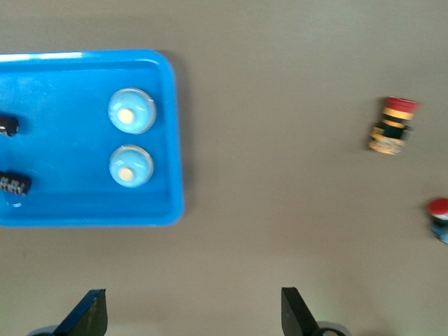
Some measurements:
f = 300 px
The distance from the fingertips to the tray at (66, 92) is 39.1cm.
